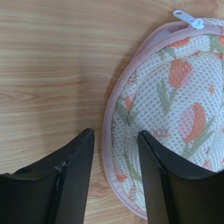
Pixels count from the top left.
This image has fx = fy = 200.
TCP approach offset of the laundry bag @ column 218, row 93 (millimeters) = 37
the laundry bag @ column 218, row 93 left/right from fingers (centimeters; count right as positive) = 8.7
